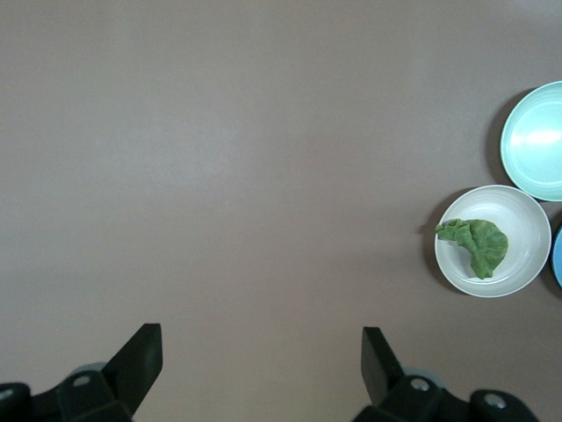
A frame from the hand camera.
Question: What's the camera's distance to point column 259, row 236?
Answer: 62.7 centimeters

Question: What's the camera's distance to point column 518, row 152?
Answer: 58.2 centimeters

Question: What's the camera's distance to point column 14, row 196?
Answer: 63.9 centimeters

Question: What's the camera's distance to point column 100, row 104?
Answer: 61.4 centimeters

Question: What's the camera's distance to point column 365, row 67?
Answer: 58.9 centimeters

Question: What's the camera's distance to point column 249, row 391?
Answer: 66.3 centimeters

